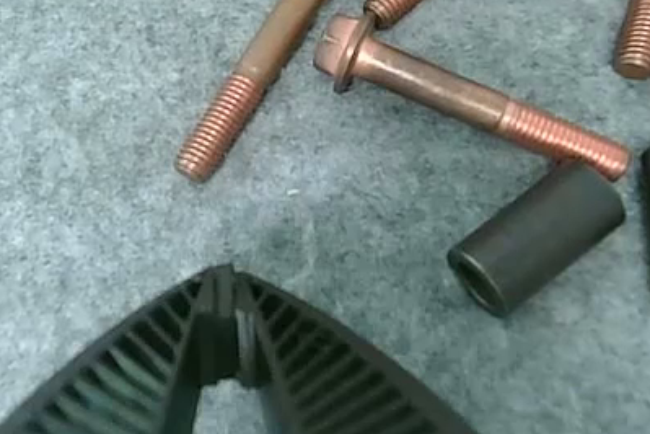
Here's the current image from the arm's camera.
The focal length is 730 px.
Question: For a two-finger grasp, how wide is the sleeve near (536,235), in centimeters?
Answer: 1.7cm, roughly.

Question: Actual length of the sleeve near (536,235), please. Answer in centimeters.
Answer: around 3.7cm

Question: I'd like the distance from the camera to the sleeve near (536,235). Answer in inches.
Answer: Close to 5.9in.

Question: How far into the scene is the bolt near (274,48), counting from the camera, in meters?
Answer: The bolt near (274,48) sits about 0.179m away.

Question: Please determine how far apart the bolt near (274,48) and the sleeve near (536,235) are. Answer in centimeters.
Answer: About 7.4cm.

